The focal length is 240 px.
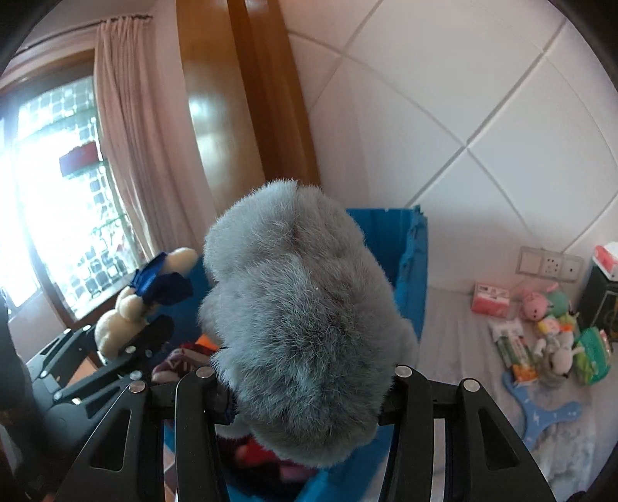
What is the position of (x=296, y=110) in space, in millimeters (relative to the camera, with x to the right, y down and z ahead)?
(-19, -412, 536)

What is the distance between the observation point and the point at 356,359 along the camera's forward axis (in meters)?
0.076

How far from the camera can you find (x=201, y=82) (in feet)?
1.833

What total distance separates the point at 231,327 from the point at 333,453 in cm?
6.5

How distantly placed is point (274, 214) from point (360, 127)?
61.0 centimetres

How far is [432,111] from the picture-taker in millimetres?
433

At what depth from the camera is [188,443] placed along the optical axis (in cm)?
4.7

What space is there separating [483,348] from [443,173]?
17.86 inches

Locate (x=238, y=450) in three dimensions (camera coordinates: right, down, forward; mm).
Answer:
(-61, 175, 167)

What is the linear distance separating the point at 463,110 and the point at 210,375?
66.7cm

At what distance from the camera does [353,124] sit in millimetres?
564

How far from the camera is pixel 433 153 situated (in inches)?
19.36

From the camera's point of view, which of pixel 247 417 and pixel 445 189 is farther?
pixel 445 189

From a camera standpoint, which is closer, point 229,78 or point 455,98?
point 455,98

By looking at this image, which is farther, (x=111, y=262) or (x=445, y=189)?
(x=111, y=262)

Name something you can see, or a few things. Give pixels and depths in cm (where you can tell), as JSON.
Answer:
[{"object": "fluffy grey plush toy", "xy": [301, 309], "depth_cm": 7.8}, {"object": "crate", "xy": [413, 270], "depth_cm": 27.7}, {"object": "blue hanger", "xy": [535, 416]}, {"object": "pink packet", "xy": [491, 297], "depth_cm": 50.0}, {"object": "green pack", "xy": [591, 347]}, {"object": "pale bedspread", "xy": [463, 328], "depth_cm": 50.8}]

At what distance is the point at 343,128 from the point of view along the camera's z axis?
0.584m

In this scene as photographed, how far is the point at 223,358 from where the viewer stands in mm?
81
